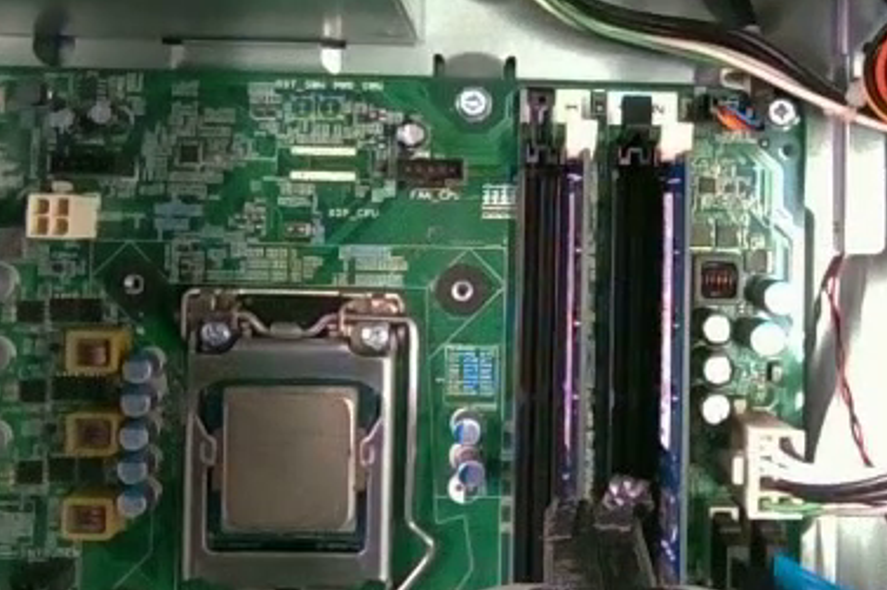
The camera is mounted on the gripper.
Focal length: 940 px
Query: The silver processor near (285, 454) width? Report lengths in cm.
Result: 3.0
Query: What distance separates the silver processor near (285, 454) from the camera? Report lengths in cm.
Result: 20.6
